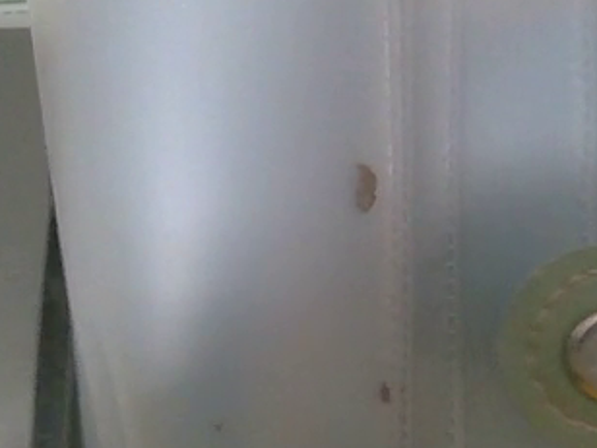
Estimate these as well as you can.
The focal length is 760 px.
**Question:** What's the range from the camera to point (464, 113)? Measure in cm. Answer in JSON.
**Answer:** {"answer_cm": 10.1}

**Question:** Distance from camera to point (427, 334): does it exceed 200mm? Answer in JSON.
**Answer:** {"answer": false}

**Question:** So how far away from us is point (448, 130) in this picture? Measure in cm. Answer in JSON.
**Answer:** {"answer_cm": 10.0}

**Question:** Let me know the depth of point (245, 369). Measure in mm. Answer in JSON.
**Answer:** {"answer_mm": 94}

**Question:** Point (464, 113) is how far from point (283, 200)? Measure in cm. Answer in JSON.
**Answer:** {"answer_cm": 2.7}

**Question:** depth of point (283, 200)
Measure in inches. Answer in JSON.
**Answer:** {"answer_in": 3.8}

